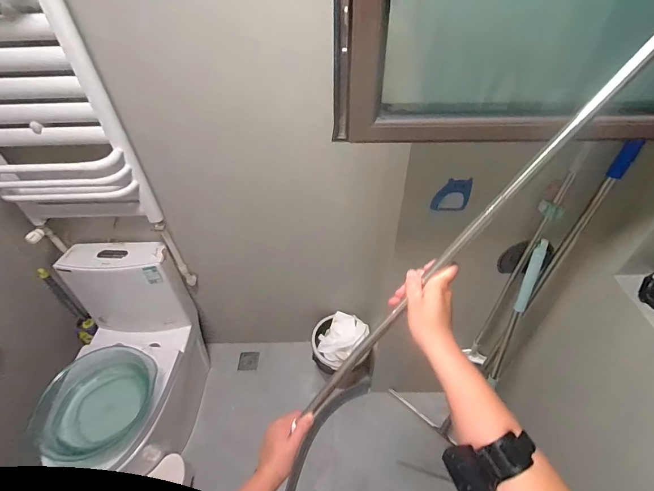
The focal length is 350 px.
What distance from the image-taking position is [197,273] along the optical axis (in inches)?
57.40

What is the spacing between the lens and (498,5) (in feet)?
4.030

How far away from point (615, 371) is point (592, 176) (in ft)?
1.829

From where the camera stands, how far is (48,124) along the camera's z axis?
0.934 metres

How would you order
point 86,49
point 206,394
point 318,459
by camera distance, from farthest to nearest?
point 206,394, point 318,459, point 86,49

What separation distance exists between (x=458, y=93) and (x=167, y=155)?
1118mm

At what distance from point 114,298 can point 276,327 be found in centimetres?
69.7

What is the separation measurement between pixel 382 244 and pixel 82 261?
1108mm

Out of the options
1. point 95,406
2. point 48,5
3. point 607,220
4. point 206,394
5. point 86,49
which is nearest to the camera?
point 48,5

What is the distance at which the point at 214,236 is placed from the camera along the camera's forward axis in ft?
4.568

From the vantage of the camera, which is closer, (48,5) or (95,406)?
(48,5)

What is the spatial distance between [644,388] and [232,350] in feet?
4.871

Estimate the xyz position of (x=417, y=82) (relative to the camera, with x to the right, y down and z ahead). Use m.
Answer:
(0.257, -0.463, 1.000)

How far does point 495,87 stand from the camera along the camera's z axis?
1.331 metres

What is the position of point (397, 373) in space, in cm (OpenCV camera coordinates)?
(30.7, 55.6, 153.0)

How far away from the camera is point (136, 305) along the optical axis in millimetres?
1369

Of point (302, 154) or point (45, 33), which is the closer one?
point (45, 33)

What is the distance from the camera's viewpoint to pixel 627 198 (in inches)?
34.34

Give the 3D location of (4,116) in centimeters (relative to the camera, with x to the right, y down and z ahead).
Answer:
(-84.8, -33.8, 92.3)

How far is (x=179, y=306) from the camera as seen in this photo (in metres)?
1.382

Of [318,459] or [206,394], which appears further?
[206,394]

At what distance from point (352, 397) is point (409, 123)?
130.3 cm

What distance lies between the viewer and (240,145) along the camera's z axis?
1.211 m
